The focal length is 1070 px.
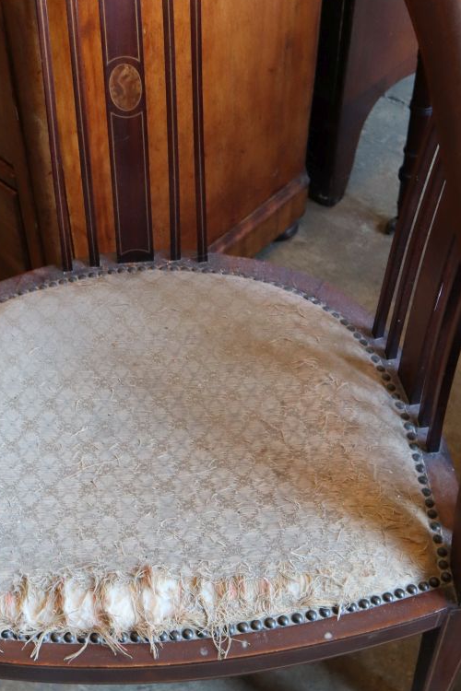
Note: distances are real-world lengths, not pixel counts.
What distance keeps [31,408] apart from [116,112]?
12.9 inches

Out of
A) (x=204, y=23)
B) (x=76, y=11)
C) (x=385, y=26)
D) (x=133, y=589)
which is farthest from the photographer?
(x=385, y=26)

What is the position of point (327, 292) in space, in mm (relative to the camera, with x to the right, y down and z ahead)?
(103, -57, 1157)

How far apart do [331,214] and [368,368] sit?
846mm

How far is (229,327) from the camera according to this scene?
1103 millimetres

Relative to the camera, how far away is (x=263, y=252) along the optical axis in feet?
5.92

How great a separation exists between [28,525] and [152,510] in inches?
4.3

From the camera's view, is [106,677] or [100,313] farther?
[100,313]

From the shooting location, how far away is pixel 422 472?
3.26 ft

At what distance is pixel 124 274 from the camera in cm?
118

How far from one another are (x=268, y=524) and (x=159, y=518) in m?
0.10

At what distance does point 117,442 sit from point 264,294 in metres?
0.25

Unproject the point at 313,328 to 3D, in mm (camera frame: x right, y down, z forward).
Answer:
(85, -17, 1108)

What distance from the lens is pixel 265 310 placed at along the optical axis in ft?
3.69

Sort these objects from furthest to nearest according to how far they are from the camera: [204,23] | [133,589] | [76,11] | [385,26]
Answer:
[385,26]
[204,23]
[76,11]
[133,589]

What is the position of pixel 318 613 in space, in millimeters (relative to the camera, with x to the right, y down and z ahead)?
(73, 225, 912)

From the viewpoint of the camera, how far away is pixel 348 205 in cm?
190

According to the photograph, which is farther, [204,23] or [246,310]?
[204,23]

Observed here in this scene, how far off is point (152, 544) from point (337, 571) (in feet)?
0.52

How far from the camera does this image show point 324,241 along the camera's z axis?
184 cm

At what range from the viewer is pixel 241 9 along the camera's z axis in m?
1.39

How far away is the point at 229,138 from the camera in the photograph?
152 centimetres

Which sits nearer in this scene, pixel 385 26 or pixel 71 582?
pixel 71 582
